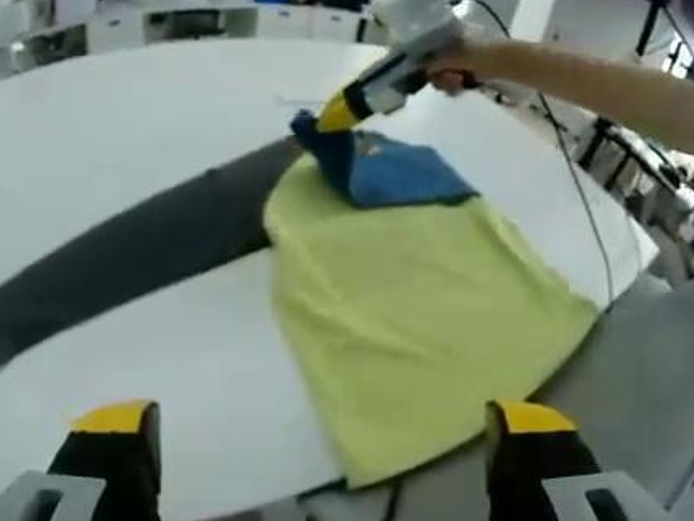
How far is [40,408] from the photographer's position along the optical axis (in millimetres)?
166

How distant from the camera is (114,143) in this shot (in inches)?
16.03

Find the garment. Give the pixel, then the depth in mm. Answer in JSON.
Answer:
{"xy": [421, 308], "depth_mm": 321}

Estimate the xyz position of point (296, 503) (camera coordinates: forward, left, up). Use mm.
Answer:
(184, 29, -157)

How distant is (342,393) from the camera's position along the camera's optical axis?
0.807 feet

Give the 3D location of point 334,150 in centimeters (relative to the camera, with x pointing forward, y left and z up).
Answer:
(37.3, 1.3, 12.2)

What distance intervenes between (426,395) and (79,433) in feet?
0.795

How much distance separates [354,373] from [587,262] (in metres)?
0.432

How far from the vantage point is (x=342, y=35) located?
224.9 centimetres

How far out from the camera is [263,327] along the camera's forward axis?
272 millimetres

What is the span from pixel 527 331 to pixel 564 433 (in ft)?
0.905

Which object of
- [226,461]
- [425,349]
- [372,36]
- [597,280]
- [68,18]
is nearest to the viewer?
[226,461]

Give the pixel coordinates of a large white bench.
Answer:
(27, 152)

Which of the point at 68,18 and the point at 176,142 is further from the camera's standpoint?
the point at 68,18

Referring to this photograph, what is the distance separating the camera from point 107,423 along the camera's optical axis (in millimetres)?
79

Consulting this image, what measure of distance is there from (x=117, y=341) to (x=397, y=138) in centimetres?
51.5

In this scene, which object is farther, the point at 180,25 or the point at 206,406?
the point at 180,25

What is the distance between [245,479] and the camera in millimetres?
187

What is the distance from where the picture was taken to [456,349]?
0.975 ft
